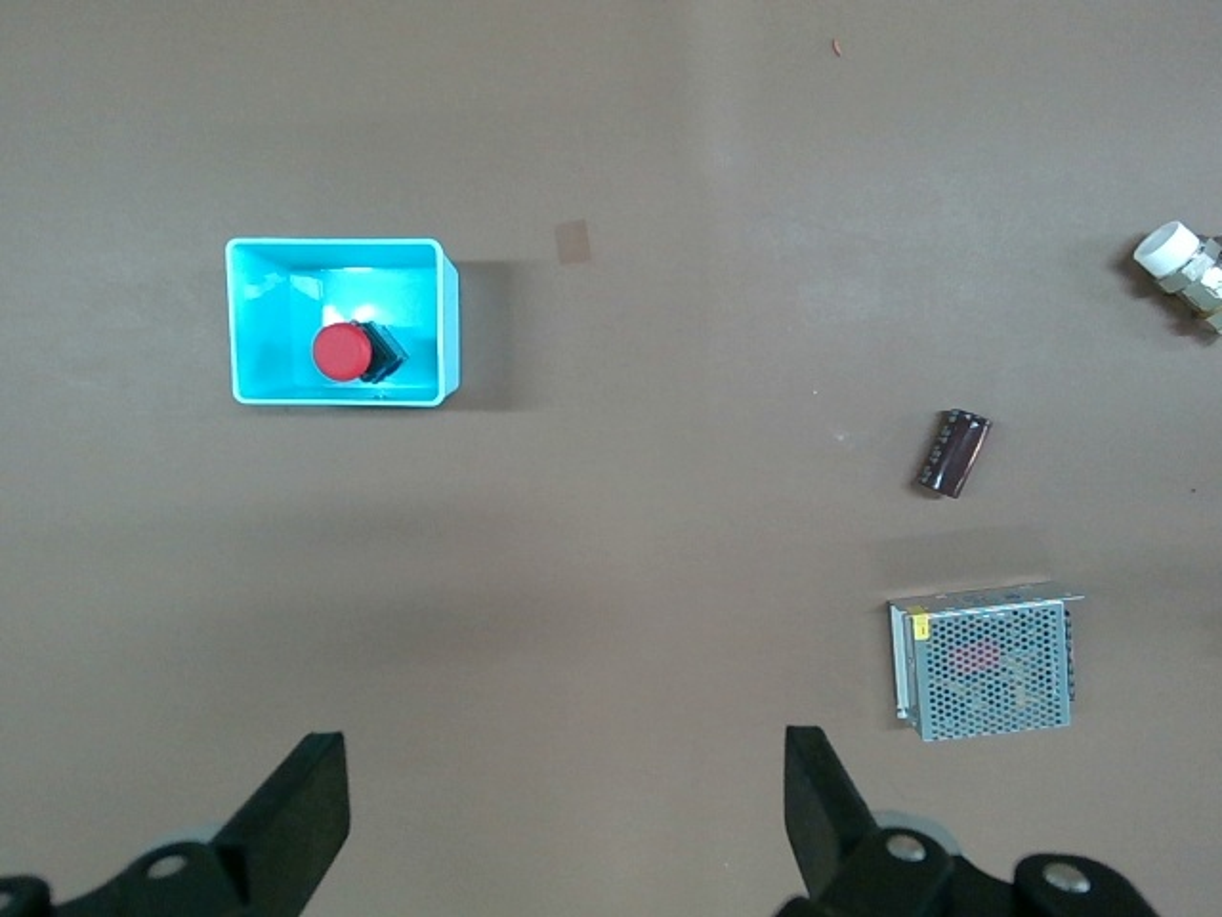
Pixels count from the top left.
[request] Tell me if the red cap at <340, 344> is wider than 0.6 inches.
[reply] Yes
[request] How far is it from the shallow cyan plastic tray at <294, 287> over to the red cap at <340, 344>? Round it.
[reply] The distance is about 4 inches.
